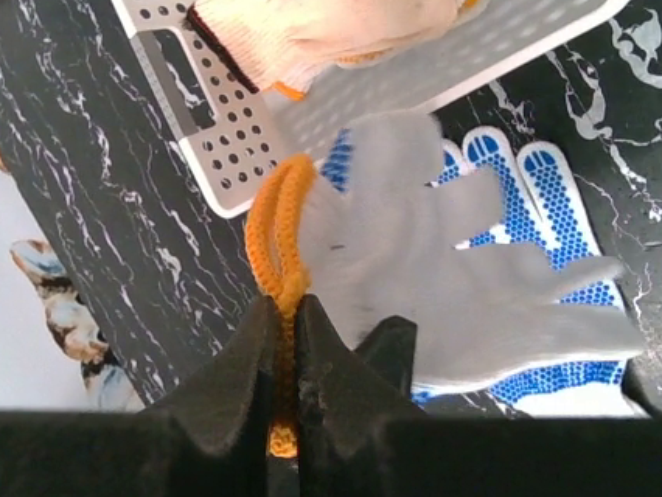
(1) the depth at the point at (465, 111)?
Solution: It's 37.4 centimetres away.
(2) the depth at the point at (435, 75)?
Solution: It's 36.8 centimetres away.
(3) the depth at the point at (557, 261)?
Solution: It's 36.9 centimetres away.
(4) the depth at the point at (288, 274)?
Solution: It's 14.3 centimetres away.
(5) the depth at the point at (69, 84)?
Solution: It's 64.1 centimetres away.
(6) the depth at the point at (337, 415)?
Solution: It's 7.7 centimetres away.
